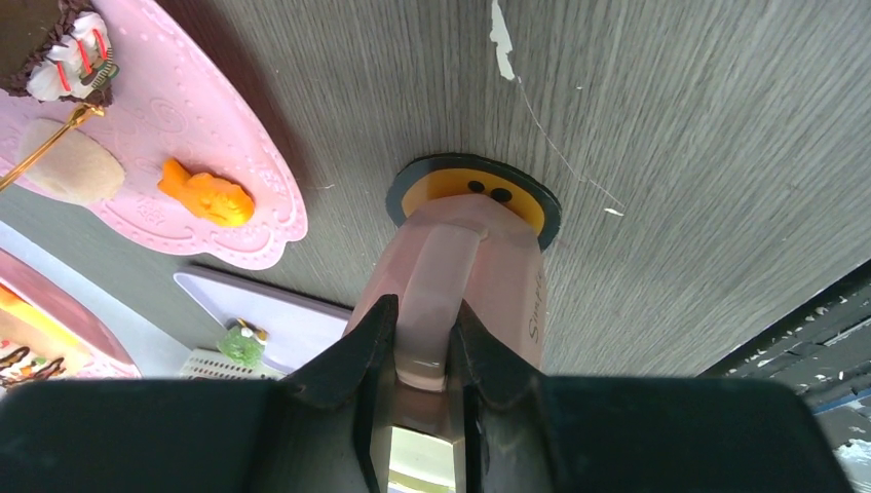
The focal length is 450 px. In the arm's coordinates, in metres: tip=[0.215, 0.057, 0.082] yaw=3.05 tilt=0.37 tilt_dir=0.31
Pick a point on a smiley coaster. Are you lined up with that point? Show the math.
Smiley coaster: pixel (446, 175)
Where the gripper would land: (455, 218)
Gap right in the image ≈ -0.014 m
Gap up in the image ≈ -0.017 m (measured parallel to the ground, though from here the point appears above the landing spot)
Image right, in the arm's axes = (cos(yaw), sin(yaw)) = (cos(3.05), sin(3.05)) = (-0.996, 0.091)
Image up, in the arm's axes = (-sin(yaw), cos(yaw)) = (-0.091, -0.996)
Move = gap right × image right + gap up × image up = -0.014 × (-0.996, 0.091) + (-0.017) × (-0.091, -0.996) = (0.015, 0.016) m
New position = tip + move = (0.215, 0.057) + (0.015, 0.016) = (0.230, 0.073) m
Length of the move = √(0.015² + 0.016²) = 0.022 m
Lined up (within 0.02 m)? 0.022 ≥ 0.02, so no
